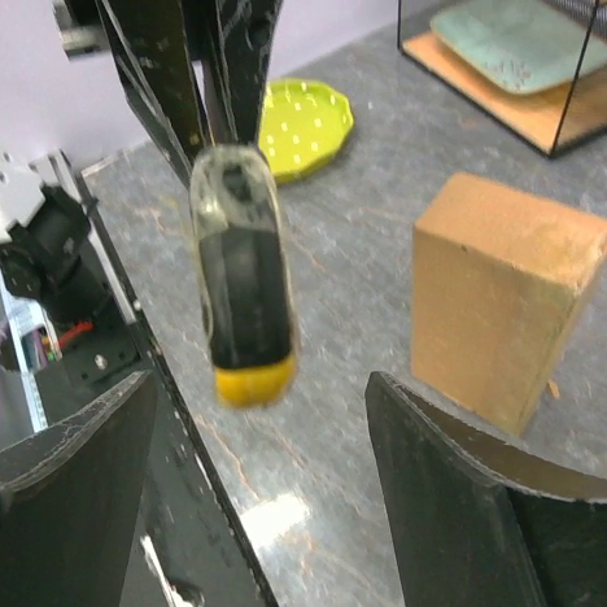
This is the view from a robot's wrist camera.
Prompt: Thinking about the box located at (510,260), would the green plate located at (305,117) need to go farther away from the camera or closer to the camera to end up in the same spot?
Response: closer

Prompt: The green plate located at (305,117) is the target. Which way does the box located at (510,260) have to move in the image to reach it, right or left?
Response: left

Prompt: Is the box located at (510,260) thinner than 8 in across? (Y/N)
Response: Y.

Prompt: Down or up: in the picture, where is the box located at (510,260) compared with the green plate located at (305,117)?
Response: down

